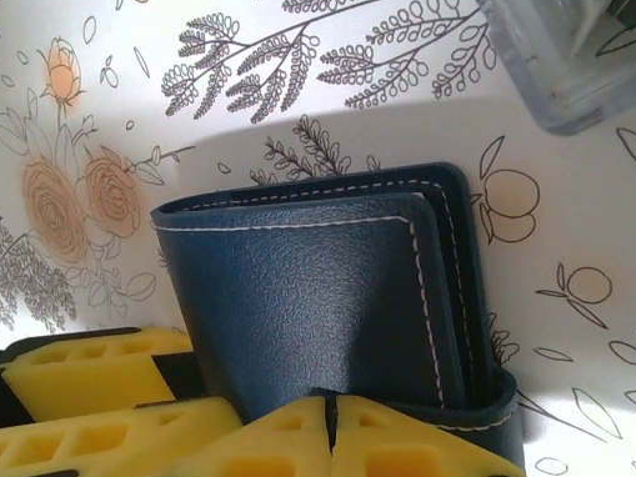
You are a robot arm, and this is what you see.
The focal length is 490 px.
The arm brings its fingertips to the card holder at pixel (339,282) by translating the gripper 0.001 m to the right, 0.026 m up and 0.007 m forward.
